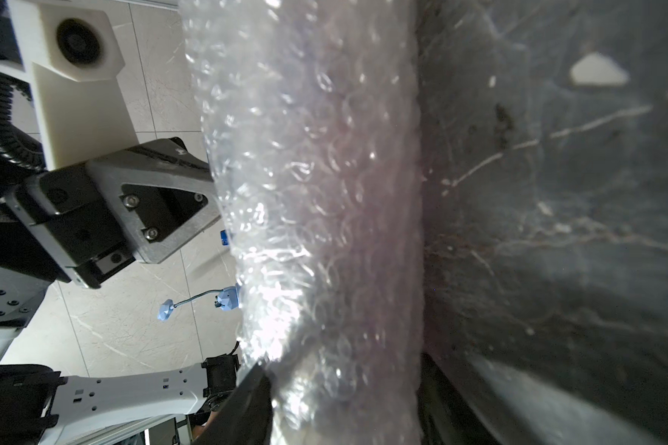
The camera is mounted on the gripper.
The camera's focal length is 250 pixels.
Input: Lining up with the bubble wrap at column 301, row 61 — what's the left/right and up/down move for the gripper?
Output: Slide 1.2 centimetres left and 9.2 centimetres up.
